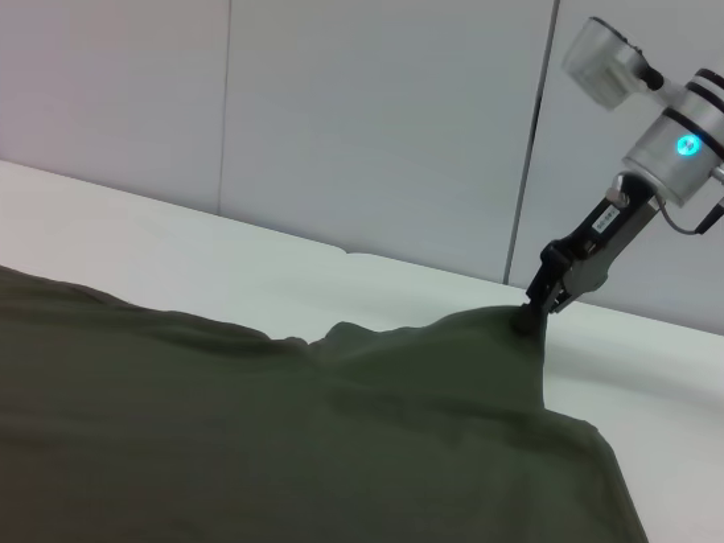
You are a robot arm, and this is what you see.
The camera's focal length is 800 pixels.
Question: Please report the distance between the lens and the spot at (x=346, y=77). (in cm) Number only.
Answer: 87.6

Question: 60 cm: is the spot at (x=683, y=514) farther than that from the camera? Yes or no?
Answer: no

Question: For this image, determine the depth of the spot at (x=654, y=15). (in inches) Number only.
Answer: 29.1

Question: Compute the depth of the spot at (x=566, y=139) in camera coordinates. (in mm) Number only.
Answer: 796

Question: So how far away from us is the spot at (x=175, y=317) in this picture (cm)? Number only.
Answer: 63.8

